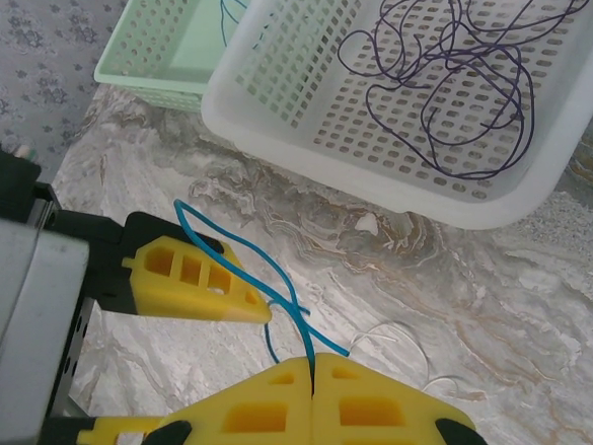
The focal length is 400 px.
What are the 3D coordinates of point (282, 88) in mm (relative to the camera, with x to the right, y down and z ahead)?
(-13, -122, 362)

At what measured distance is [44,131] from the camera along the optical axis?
65.6cm

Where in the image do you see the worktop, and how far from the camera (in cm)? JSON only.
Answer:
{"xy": [510, 287], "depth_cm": 26.9}

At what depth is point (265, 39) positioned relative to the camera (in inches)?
13.28

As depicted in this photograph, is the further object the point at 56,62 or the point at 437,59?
the point at 56,62

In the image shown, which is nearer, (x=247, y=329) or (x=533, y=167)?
(x=533, y=167)

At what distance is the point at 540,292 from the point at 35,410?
280mm

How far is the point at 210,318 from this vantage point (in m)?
0.172

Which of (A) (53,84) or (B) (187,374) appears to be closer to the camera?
(B) (187,374)

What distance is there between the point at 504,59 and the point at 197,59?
1.227 feet

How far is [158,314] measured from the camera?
0.176 m

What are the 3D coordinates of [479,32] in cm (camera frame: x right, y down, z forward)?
(15.6, -16.1, 33.0)

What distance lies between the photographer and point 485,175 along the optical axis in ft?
0.965

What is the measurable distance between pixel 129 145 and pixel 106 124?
80mm

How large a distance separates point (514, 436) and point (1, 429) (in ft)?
0.882

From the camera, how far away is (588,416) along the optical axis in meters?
0.229

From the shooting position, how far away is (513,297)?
0.874 feet

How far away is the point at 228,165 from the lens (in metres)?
0.441

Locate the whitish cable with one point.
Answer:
[387, 325]

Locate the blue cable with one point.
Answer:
(240,272)
